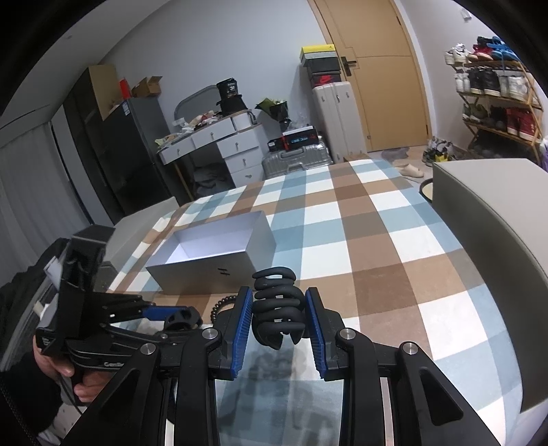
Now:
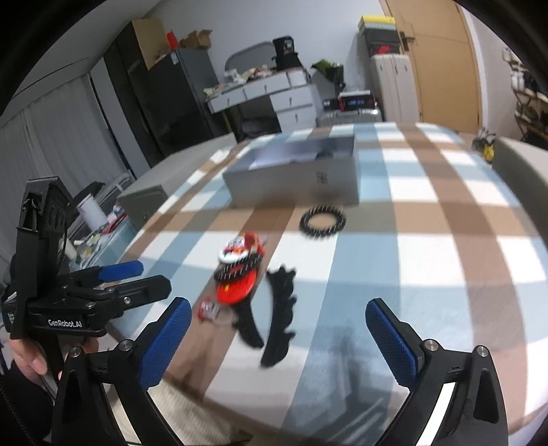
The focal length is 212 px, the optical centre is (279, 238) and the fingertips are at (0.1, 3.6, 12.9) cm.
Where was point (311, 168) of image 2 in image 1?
[213, 263]
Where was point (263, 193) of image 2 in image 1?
[182, 283]
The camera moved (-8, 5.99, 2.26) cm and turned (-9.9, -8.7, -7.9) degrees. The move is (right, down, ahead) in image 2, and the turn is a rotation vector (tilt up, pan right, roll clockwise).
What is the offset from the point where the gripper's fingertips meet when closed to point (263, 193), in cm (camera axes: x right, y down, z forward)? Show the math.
Match in image 1: (182, 283)
Lens distortion: too large to triangulate
Estimated depth ≈ 28.5 cm
Right of the camera = (x - centre x) · depth / focal length = (263 - 279) · 28.5 / 212 = -2.2 cm
Down from the camera = (y - centre y) · depth / focal length = (193 - 238) · 28.5 / 212 = -6.0 cm
Offset = (right, down, depth) - fingertips = (-2.2, -6.0, 28.5) - (0.1, 3.6, 12.9) = (-2.3, -9.6, 15.6) cm
Would closing now pinch that exact spot? no
